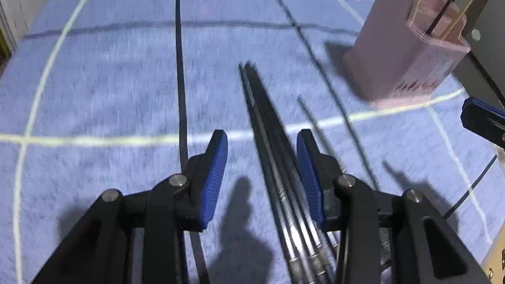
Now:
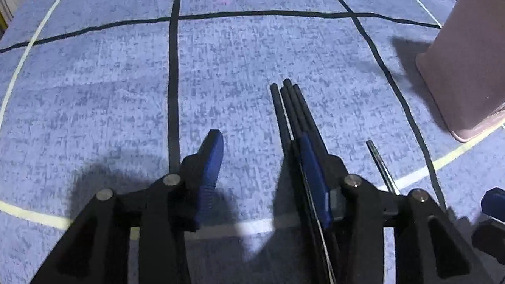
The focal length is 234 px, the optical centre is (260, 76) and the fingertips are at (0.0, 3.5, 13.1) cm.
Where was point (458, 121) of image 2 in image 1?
[371, 93]
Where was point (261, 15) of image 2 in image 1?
[234, 26]
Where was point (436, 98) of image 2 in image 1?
[356, 80]
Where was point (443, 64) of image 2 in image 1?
[362, 57]
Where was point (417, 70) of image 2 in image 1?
[342, 62]
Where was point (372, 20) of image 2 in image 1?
[312, 30]
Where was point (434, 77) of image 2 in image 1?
[355, 67]
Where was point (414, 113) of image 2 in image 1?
[335, 87]
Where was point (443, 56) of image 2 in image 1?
[361, 52]
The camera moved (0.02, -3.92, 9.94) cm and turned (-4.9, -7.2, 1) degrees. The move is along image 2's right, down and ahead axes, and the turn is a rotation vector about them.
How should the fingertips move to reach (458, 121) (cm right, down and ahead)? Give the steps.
Same point in image 1: (371, 93)
Lens distortion: too large to triangulate
Depth ~ 14.0 cm
Right of the camera ~ 16.6 cm
Down from the camera ~ 3.8 cm
Offset = (right, down, depth) - fingertips = (16.6, 3.8, 14.0) - (0.0, 3.5, 13.1) = (16.6, 0.3, 0.9) cm
Would closing now pinch that exact spot? no
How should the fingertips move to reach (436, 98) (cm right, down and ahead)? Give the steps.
Same point in image 1: (356, 80)
Lens distortion: too large to triangulate
Depth ~ 16.3 cm
Right of the camera ~ 15.6 cm
Down from the camera ~ 2.0 cm
Offset = (right, down, depth) - fingertips = (15.6, 2.0, 16.3) - (0.0, 3.5, 13.1) = (15.6, -1.5, 3.2) cm
Would closing now pinch that exact spot? no
